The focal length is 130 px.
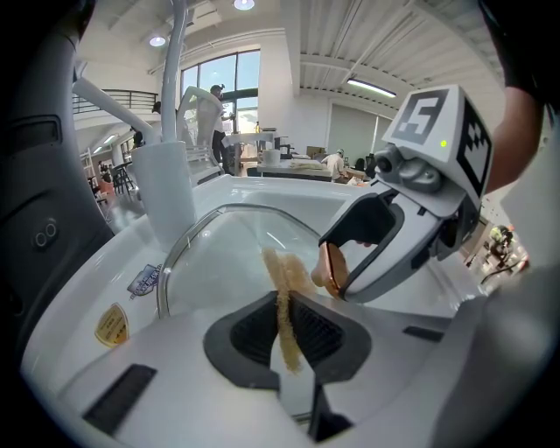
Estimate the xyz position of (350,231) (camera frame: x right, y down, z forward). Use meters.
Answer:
(0.092, 0.011, 0.162)

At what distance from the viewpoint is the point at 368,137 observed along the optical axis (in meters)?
3.62

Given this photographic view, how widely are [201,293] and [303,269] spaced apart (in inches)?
4.44

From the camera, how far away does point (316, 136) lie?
3.75 meters

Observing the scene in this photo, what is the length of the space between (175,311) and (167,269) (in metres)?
0.04

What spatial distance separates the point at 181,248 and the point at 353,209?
200mm

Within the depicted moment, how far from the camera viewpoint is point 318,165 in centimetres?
69.7

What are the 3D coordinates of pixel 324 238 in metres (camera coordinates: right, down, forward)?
(0.055, 0.020, 0.164)

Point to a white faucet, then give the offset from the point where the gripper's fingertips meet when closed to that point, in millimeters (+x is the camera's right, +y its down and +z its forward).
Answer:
(170, 149), offset (-106, -118, -26)

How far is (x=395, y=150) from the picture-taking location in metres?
0.09

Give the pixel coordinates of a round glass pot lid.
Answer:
(227, 254)

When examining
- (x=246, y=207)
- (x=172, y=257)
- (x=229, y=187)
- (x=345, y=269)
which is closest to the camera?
(x=172, y=257)

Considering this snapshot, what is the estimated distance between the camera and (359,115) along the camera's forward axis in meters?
3.27

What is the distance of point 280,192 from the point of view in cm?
31.5

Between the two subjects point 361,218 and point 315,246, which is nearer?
point 361,218

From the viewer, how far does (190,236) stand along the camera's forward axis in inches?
4.93

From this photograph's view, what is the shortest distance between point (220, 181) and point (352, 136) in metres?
5.12

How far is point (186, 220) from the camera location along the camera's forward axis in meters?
0.12

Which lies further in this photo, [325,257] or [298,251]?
[298,251]
